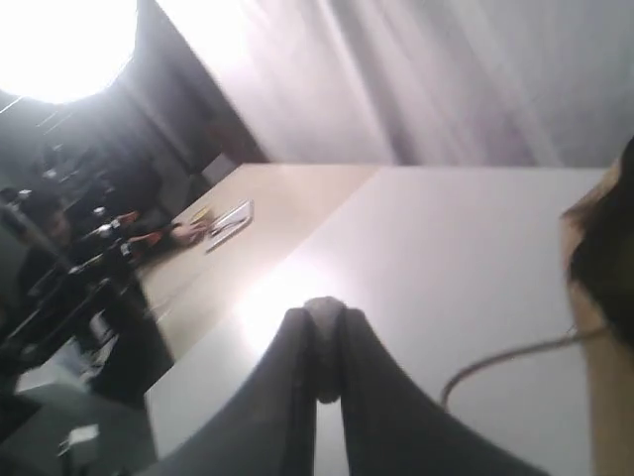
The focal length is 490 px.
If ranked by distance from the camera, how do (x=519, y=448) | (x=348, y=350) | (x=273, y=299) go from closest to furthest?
(x=348, y=350)
(x=519, y=448)
(x=273, y=299)

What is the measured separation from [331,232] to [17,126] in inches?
72.52

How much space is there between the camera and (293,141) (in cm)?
186.2

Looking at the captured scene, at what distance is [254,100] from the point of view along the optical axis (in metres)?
1.93

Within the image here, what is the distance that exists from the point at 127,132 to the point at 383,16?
1.97m

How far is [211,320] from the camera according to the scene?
110.9cm

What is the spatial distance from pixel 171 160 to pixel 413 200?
201.4 cm

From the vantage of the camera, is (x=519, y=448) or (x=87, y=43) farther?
(x=87, y=43)

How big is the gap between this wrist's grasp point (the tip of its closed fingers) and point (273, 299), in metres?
0.90

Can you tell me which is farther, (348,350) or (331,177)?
(331,177)

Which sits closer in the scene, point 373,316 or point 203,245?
point 373,316

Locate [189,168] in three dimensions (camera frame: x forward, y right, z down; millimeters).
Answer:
(2756, -710, -280)

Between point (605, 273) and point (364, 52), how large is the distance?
951 millimetres

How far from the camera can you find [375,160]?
1.43 m

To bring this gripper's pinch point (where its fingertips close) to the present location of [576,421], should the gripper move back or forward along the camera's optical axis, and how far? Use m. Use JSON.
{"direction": "forward", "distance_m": 0.337}

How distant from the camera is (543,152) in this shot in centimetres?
88.9

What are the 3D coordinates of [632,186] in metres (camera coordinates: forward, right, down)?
(0.314, 0.202, -0.020)

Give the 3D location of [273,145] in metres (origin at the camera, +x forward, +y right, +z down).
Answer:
(2.089, -0.179, -0.311)

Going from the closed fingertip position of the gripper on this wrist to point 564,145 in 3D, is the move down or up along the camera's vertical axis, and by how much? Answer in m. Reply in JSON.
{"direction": "up", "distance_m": 0.156}

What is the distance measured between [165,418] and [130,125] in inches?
81.08

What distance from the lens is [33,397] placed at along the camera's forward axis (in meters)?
1.06

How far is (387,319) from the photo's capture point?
739 mm

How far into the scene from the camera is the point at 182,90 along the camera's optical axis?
8.774 feet

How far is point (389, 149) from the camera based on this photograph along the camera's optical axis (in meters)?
1.32

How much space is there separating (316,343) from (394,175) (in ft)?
3.59

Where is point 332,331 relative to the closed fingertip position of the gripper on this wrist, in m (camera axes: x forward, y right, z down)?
(-0.018, 0.004, -0.008)

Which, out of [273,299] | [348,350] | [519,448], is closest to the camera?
[348,350]
